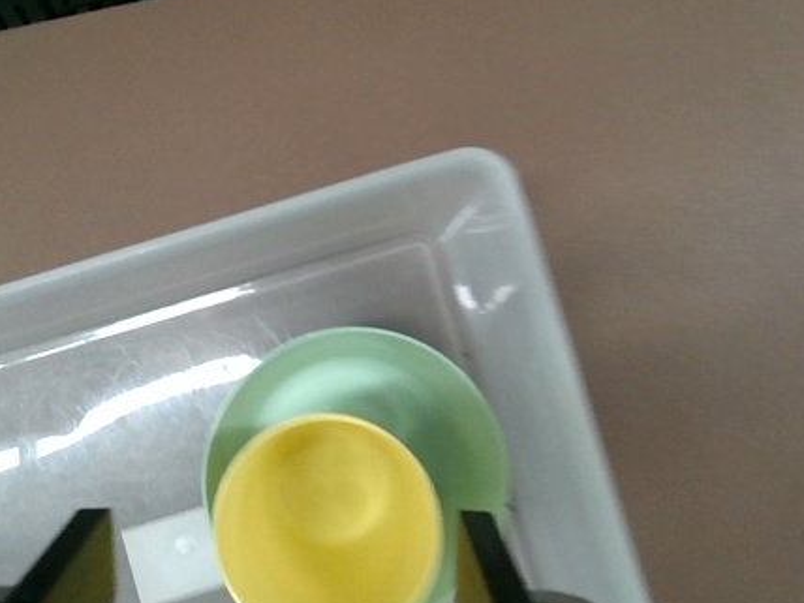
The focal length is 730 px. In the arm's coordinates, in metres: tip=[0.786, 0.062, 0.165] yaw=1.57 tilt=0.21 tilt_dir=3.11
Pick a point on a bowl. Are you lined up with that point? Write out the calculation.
Bowl: at (361, 378)
Spot straight below the gripper: (303, 482)
Gap right in the picture ~ 0.026 m
Gap up in the picture ~ 0.042 m
Picture right, in the arm's axes = (cos(yaw), sin(yaw)) = (cos(1.57), sin(1.57)) = (0.001, 1.000)
Picture up, in the arm's axes = (-sin(yaw), cos(yaw)) = (-1.000, 0.001)
Move = gap right * picture right + gap up * picture up = 0.026 * (0.001, 1.000) + 0.042 * (-1.000, 0.001) = (-0.042, 0.026) m
Target = tip + move = (0.786, 0.062) + (-0.042, 0.026) = (0.744, 0.088) m
Distance to move = sqrt((-0.042)**2 + 0.026**2) = 0.049 m
Lined up (within 0.02 m)? 0.049 >= 0.02, so no
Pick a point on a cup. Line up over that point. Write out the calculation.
Cup: at (327, 534)
Spot straight below the gripper: (303, 482)
Gap right in the picture ~ 0.010 m
Gap up in the picture ~ -0.021 m
Picture right, in the arm's axes = (cos(yaw), sin(yaw)) = (cos(1.57), sin(1.57)) = (0.001, 1.000)
Picture up, in the arm's axes = (-sin(yaw), cos(yaw)) = (-1.000, 0.001)
Move = gap right * picture right + gap up * picture up = 0.010 * (0.001, 1.000) + (-0.021) * (-1.000, 0.001) = (0.021, 0.010) m
Target = tip + move = (0.786, 0.062) + (0.021, 0.010) = (0.807, 0.072) m
Distance to move = sqrt(0.021**2 + 0.010**2) = 0.023 m
Already lined up (within 0.02 m)? 0.023 >= 0.02, so no
